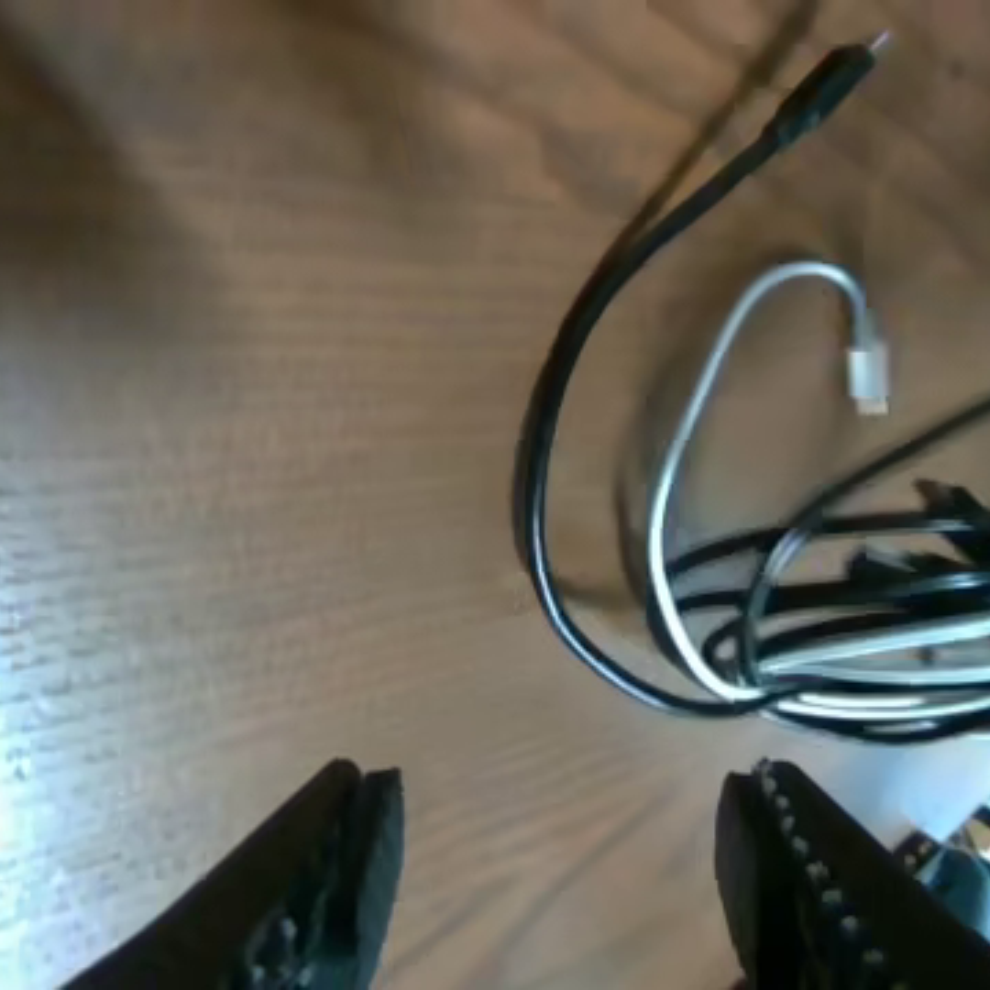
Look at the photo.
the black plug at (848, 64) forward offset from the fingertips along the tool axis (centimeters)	15.0
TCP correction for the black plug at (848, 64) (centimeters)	right 6.4 and up 7.1
